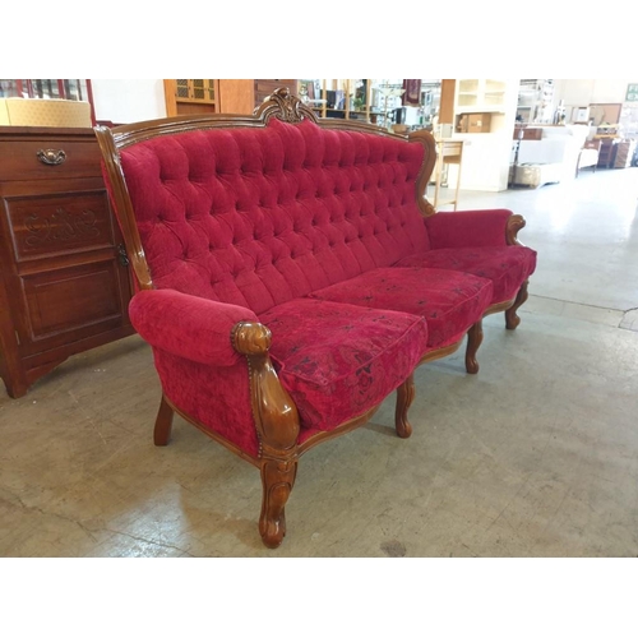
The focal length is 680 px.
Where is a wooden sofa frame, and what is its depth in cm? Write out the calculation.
Pixel: (257, 334)
Endpoints: (215, 116), (280, 541)
Apparent span = √((280 - 215)² + (541 - 116)²) = 430 px
Actual span ≈ 112.1 cm
Depth = focal length · actual span / apparent span = 680 · 112.1 / 430 = 177.3 cm
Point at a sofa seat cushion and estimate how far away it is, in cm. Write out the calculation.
Pixel: (420, 297)
Endpoints: (314, 292), (486, 306)
Apparent span = √((486 - 314)² + (306 - 292)²) = 173 px
Actual span ≈ 59.9 cm
Depth = focal length · actual span / apparent span = 680 · 59.9 / 173 = 235.4 cm
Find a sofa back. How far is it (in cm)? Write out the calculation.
Pixel: (273, 208)
Endpoints: (133, 213), (416, 200)
Apparent span = √((416 - 133)² + (213 - 200)²) = 283 px
Actual span ≈ 97.7 cm
Depth = focal length · actual span / apparent span = 680 · 97.7 / 283 = 234.8 cm
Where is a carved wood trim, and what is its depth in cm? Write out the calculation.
Pixel: (124, 207)
Endpoints: (101, 126), (147, 289)
Apparent span = √((147 - 101)² + (289 - 126)²) = 169 px
Actual span ≈ 48.1 cm
Depth = focal length · actual span / apparent span = 680 · 48.1 / 169 = 193.5 cm
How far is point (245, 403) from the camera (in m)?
1.76
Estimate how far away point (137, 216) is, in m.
1.98
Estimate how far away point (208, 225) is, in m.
2.16
